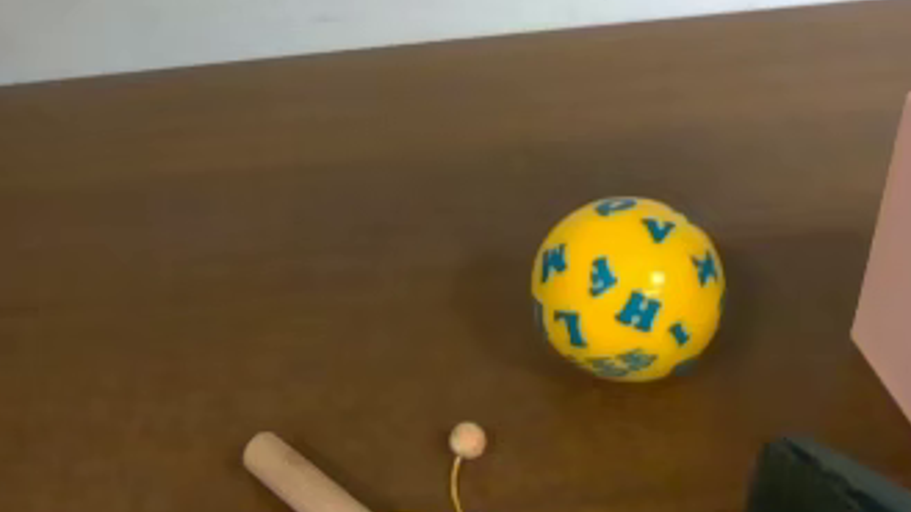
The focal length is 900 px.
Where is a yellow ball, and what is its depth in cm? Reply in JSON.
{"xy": [624, 280], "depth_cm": 31.4}
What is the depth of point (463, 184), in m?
0.474
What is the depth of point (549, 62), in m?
0.589
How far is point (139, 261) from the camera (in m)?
0.447
